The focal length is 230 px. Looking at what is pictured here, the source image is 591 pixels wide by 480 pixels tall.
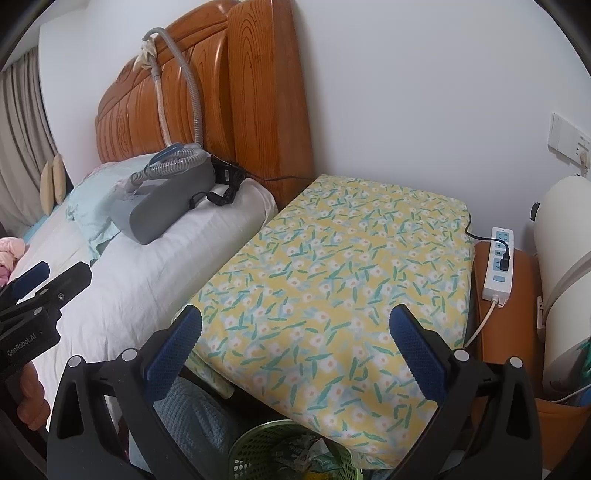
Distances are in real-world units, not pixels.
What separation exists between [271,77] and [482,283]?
597mm

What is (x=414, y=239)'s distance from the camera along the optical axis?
370 mm

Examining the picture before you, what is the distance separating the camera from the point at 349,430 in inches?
6.91

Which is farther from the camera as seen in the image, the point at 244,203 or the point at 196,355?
the point at 244,203

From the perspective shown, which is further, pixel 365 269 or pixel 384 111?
pixel 384 111

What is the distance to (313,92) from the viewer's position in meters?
0.483

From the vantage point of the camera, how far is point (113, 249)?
397 mm

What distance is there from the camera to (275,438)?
412 millimetres

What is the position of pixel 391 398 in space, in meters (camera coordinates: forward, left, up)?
(0.193, -0.107, -0.173)

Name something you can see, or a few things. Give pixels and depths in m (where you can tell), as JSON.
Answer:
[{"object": "white power strip", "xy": [498, 262]}, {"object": "green mesh trash basket", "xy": [280, 452]}, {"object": "white cylinder", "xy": [565, 266]}, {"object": "yellow floral-covered table", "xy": [332, 266], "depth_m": 0.357}]

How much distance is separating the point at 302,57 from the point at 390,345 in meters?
0.620

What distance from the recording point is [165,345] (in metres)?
0.070

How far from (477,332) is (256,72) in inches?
26.29

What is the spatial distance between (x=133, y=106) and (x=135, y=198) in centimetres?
65.2

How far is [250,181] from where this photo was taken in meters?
0.523

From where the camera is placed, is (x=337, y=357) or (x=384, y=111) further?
(x=384, y=111)

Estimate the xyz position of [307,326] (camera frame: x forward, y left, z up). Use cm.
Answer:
(28.3, -1.6, -10.9)

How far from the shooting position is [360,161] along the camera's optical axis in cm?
55.0
